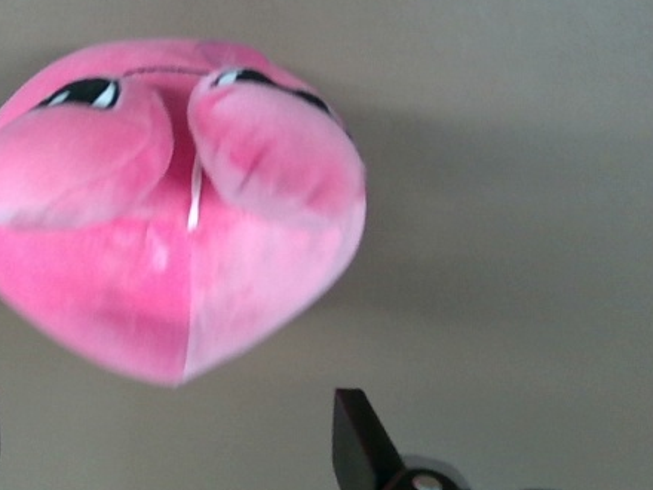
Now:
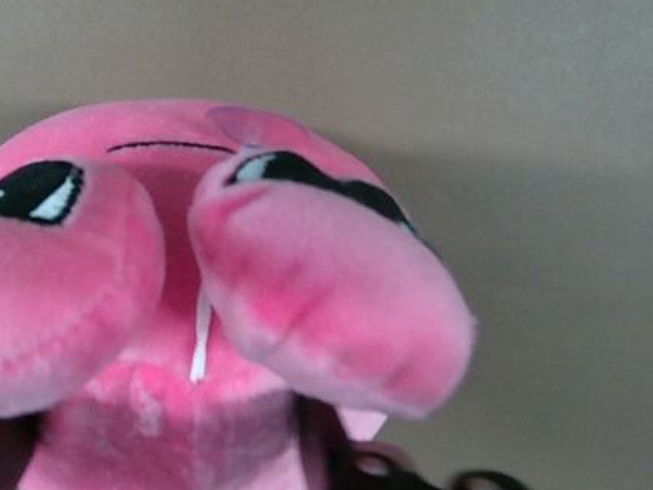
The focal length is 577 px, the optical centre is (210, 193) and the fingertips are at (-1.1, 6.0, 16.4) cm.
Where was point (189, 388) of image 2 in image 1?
[187, 235]
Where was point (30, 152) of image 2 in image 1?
[63, 77]
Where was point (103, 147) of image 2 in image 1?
[120, 73]
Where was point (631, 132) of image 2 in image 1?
[531, 65]
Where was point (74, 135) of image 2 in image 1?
[96, 65]
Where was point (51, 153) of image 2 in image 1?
[80, 77]
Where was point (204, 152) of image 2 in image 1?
[193, 76]
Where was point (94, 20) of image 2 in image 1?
out of view
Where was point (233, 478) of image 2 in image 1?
[218, 304]
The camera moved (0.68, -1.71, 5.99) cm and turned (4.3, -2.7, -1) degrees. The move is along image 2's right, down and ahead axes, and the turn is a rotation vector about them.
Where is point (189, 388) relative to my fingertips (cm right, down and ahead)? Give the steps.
Match in image 1: (187, 235)
Lens distortion: small
Without the rotation = (187, 235) rotated by (-4.3, 2.7, 1) degrees = (213, 279)
Shift in y = 279 - 388 = -109 px
Pixels from centre = 279 - 193 = 86 px
Depth = (focal length * move down - pixels from centre * move ahead) / shift = (577 * (-1.71) - 86 * 5.99) / (-109) = (-986.67 - 515.14) / (-109) = -1501.81 / (-109) = 13.8 cm
Right of the camera = (x - centre x) * depth / focal length = (189 - 210) * 13.8 / 577 = -0.5 cm
Down from the camera = (y - centre y) * depth / focal length = (388 - 193) * 13.8 / 577 = 4.7 cm
Offset = (right, down, depth) - fingertips = (-0.5, 4.7, 13.8) - (-1.1, 6.0, 16.4) = (0.6, -1.3, -2.6) cm
Between the fingers? maybe
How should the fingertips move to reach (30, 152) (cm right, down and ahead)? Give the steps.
Match in image 1: (63, 77)
Lens distortion: small
Without the rotation = (63, 77) rotated by (-4.3, 2.7, 1) degrees = (95, 120)
Shift in x = 95 - 30 = 65 px
Pixels from centre = 95 - 210 = -115 px
Depth = (focal length * move right - pixels from centre * move ahead) / shift = (577 * 0.68 - (-115) * 5.99) / 65 = (392.36 - (-688.85)) / 65 = 1081.21 / 65 = 16.6 cm
Right of the camera = (x - centre x) * depth / focal length = (30 - 210) * 16.6 / 577 = -5.2 cm
Down from the camera = (y - centre y) * depth / focal length = (152 - 193) * 16.6 / 577 = -1.2 cm
Offset = (right, down, depth) - fingertips = (-5.2, -1.2, 16.6) - (-1.1, 6.0, 16.4) = (-4.1, -7.2, 0.2) cm
Between the fingers? no
